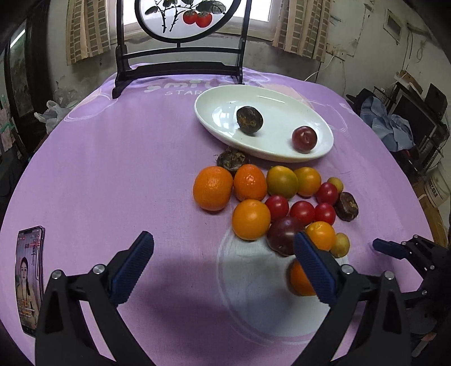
How far is the white plate at (216, 105) located from the dark brown fruit at (249, 118)?
A. 4.2 inches B. 6.4 inches
A.
How far into the scene is the white plate at (216, 105), counting from the camera?
A. 65.1 inches B. 37.5 inches C. 12.4 inches D. 21.6 inches
C.
i wonder if the dark brown fruit at (249, 118) is wider than 2.7 inches
A. Yes B. No
B.
Give me the depth of the dark brown fruit at (249, 118).
A. 3.0 inches B. 5.3 inches C. 9.5 inches D. 17.0 inches
C.
